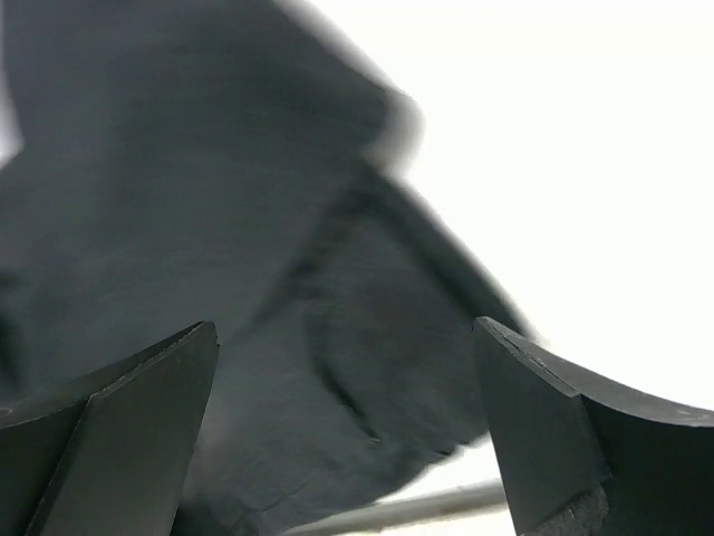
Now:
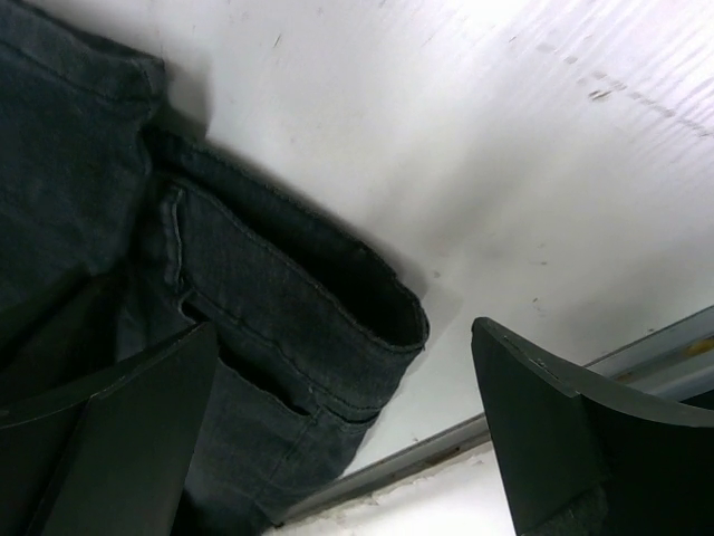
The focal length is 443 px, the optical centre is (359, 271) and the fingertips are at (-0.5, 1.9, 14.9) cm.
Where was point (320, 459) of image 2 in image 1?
[359, 483]
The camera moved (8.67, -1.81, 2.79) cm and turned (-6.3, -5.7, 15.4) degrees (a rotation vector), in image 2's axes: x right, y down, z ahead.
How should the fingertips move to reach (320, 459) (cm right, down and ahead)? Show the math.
Match in image 1: (359, 483)
Lens distortion: small
With the camera's turn undone = (359, 483) rotated by (6.3, 5.7, -15.4) degrees = (450, 415)
Disparity in x = 450 - 320 = 130 px
Pixels from centre = 450 - 359 = 91 px
Depth = (focal length * move right - pixels from centre * move ahead) / disparity = (443 * 8.67 - 91 * 2.79) / 130 = (3840.81 - 253.89) / 130 = 3586.92 / 130 = 27.6 cm
Right of the camera = (x - centre x) * depth / focal length = (320 - 359) * 27.6 / 443 = -2.4 cm
Down from the camera = (y - centre y) * depth / focal length = (459 - 271) * 27.6 / 443 = 11.7 cm
From the fingertips = (right, down, depth) - fingertips = (-2.4, 11.7, 27.6) - (-0.5, 1.9, 14.9) = (-1.9, 9.8, 12.7) cm
Is that point where the fingertips would close? no
